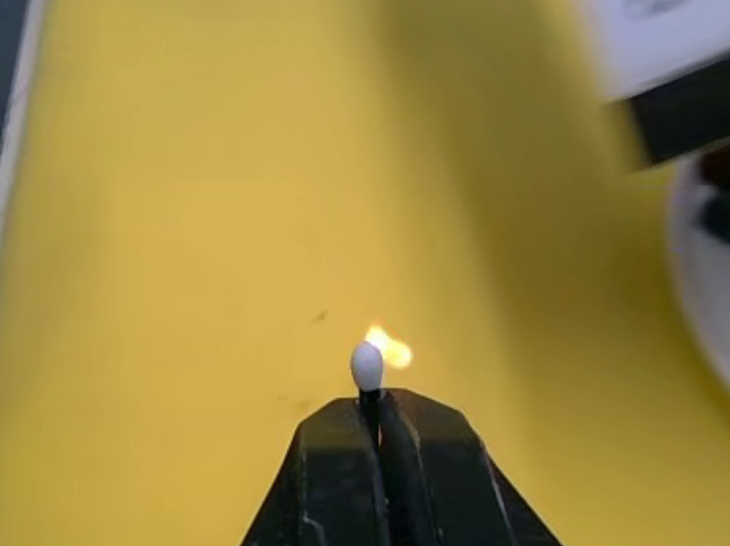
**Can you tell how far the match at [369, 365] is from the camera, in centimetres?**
10.0 centimetres

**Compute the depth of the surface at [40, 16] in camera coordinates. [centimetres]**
20.4 centimetres

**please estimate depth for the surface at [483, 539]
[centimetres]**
6.7 centimetres

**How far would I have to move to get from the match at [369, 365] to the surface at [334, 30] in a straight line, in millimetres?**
142 millimetres

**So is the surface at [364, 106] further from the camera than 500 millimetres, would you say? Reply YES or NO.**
NO

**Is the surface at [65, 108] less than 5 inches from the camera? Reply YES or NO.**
NO

